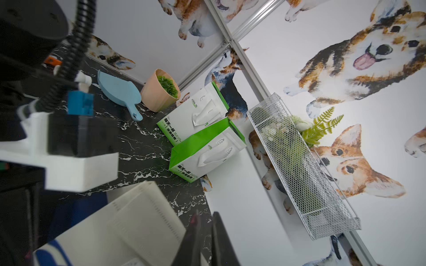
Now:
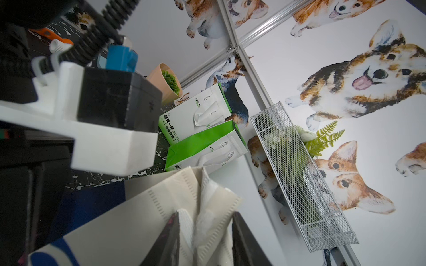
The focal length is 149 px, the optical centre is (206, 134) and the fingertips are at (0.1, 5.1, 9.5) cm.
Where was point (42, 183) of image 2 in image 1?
[38, 198]
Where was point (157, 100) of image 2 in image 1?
[111, 128]
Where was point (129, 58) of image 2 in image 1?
[83, 100]
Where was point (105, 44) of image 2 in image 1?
[66, 91]
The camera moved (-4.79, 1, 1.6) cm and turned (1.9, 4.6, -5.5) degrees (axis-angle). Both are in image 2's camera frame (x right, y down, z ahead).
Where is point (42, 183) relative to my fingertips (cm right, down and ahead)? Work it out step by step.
Match in image 1: (38, 198)
Lens distortion: small
Without the rotation = (38, 198) rotated by (-1.9, -4.6, 5.5) degrees = (-1, 192)
Disparity in x = -1 − 42 = -43 px
Pixels from centre = -1 − 206 = -207 px
Depth = (focal length × move right − pixels from centre × move ahead) / disparity = (149 × (-4.79) − (-207) × 1.6) / (-43) = (-713.71 − (-331.2)) / (-43) = -382.51 / (-43) = 8.9 cm
Right of the camera ≈ -9.8 cm
Down from the camera ≈ 2.7 cm
Offset = (right, down, depth) − fingertips = (-9.8, 2.7, 8.9) − (0.1, 5.1, 9.5) = (-9.9, -2.4, -0.6) cm
Would closing now pinch that exact spot? no
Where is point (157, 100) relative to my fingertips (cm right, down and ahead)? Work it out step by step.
Match in image 1: (111, 128)
Lens distortion: small
Without the rotation = (111, 128) rotated by (-1.9, -4.6, 5.5) degrees = (94, 123)
Disparity in x = 94 − 157 = -63 px
Pixels from centre = 94 − 206 = -112 px
Depth = (focal length × move right − pixels from centre × move ahead) / disparity = (149 × (-4.79) − (-112) × 1.6) / (-63) = (-713.71 − (-179.2)) / (-63) = -534.51 / (-63) = 8.5 cm
Right of the camera = (x − centre x) × depth / focal length = (157 − 206) × 8.5 / 149 = -2.8 cm
Down from the camera = (y − centre y) × depth / focal length = (100 − 134) × 8.5 / 149 = -1.9 cm
Offset = (right, down, depth) − fingertips = (-2.8, -1.9, 8.5) − (0.1, 5.1, 9.5) = (-2.9, -7.0, -1.0) cm
Would closing now pinch that exact spot? no
